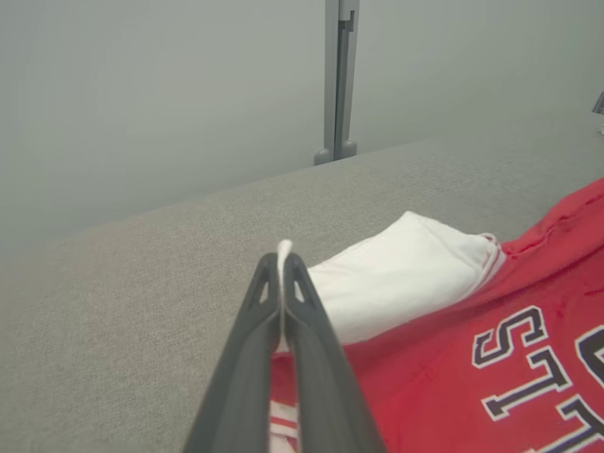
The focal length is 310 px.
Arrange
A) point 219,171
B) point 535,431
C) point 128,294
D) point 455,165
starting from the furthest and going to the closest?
point 219,171 > point 455,165 > point 128,294 > point 535,431

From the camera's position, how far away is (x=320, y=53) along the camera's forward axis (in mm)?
604

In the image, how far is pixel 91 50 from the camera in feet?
1.469

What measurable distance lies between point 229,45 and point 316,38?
0.165 meters

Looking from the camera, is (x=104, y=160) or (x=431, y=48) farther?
(x=431, y=48)

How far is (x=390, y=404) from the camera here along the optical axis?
18.0 cm

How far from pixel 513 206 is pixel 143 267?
0.373 metres

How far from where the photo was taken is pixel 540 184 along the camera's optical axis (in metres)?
0.351

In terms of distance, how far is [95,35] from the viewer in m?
0.441

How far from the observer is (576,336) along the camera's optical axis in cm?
20.6

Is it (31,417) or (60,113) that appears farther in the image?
(60,113)

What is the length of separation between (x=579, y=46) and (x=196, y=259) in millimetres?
1143

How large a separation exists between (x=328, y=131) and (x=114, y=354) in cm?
61.5

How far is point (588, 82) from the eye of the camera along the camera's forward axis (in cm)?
94.1

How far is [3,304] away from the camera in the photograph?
0.260 meters

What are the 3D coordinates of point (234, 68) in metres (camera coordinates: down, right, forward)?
(-0.282, -0.120, 0.552)

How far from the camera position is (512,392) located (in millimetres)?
183

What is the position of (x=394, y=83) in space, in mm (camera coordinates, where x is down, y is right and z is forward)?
(-322, 208, 712)

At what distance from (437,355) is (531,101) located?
3.268 feet

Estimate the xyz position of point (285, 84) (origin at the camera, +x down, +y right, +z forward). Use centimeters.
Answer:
(-27.5, -3.2, 60.5)

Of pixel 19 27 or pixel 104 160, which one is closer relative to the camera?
pixel 19 27

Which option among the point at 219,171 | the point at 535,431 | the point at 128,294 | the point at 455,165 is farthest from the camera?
the point at 219,171

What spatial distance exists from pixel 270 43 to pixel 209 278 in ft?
1.552
